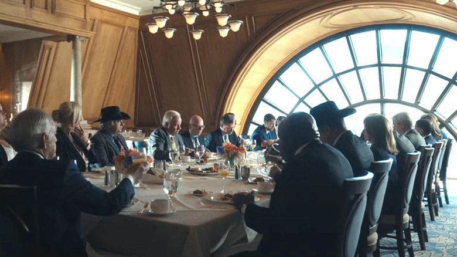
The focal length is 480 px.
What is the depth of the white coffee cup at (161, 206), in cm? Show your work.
Edge pixels: (149, 206), (170, 206)
Actual span ~ 11.2 cm
Apparent span = 170 - 149 = 21 px
Depth = focal length * actual span / apparent span = 480 * 11.2 / 21 = 256.0 cm
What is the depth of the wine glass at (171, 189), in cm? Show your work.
Edge pixels: (175, 172), (170, 206)
Actual span ~ 20.2 cm
Apparent span = sqrt((175 - 170)**2 + (206 - 172)**2) = 34 px
Depth = focal length * actual span / apparent span = 480 * 20.2 / 34 = 285.2 cm
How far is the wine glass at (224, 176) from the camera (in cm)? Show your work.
Edge pixels: (223, 163), (223, 193)
Actual span ~ 22.7 cm
Apparent span = 193 - 163 = 30 px
Depth = focal length * actual span / apparent span = 480 * 22.7 / 30 = 363.2 cm
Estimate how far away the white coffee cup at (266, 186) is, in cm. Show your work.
Edge pixels: (257, 187), (274, 187)
Actual span ~ 12.1 cm
Apparent span = 274 - 257 = 17 px
Depth = focal length * actual span / apparent span = 480 * 12.1 / 17 = 341.6 cm
